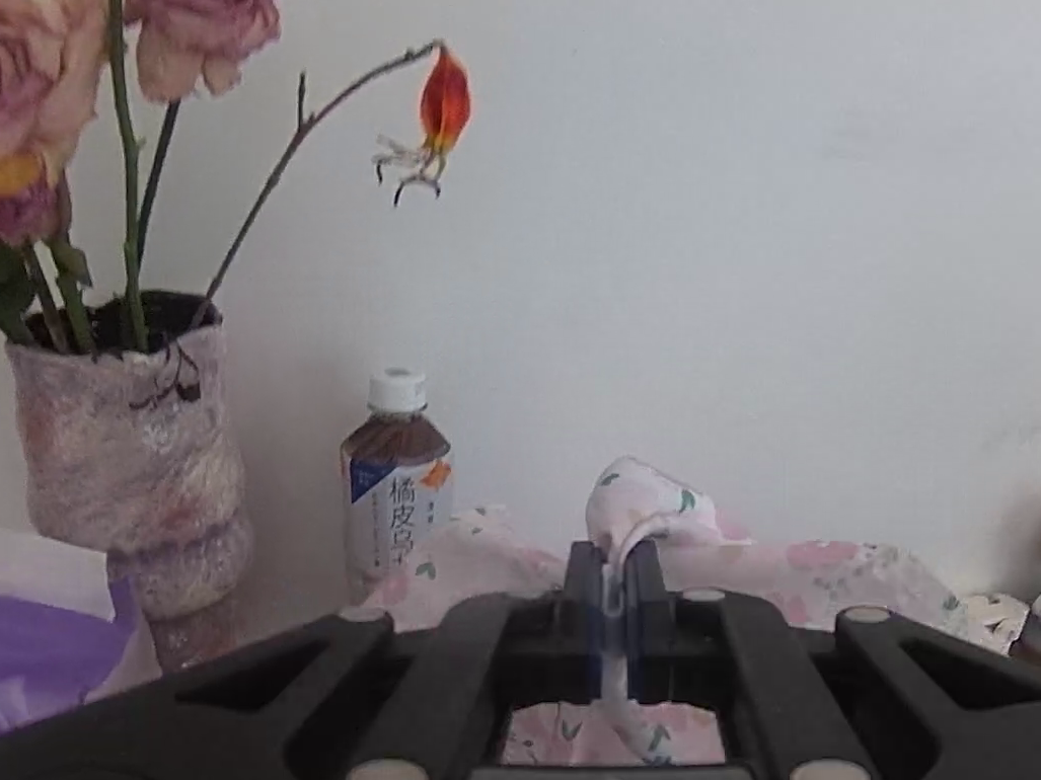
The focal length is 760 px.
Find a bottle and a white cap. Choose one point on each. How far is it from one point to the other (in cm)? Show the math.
Bottle: at (394, 461), depth ≈ 37.3 cm
White cap: at (394, 392), depth ≈ 37.7 cm
Offset across the image ≈ 3.5 cm
Depth offset = 37.7 - 37.3 = 0.4 cm
Straight-line distance = √(offset across the image² + depth offset²) = √(3.5² + 0.4²) = 3.5 cm
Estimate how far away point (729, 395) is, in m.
0.469
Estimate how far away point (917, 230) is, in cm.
45.1
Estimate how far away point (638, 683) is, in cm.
10.0
